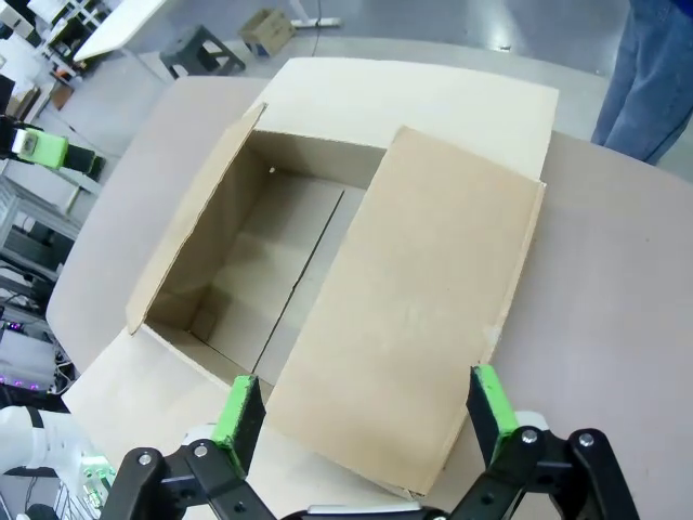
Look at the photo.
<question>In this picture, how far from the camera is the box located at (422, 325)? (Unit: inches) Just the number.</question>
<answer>8.8</answer>
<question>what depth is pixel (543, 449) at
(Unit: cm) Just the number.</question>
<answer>8.6</answer>
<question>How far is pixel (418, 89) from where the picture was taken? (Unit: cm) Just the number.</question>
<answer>36.4</answer>
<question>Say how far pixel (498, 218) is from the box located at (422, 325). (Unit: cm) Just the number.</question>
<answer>8.5</answer>
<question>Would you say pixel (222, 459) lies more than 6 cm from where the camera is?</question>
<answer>Yes</answer>
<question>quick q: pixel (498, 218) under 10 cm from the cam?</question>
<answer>No</answer>
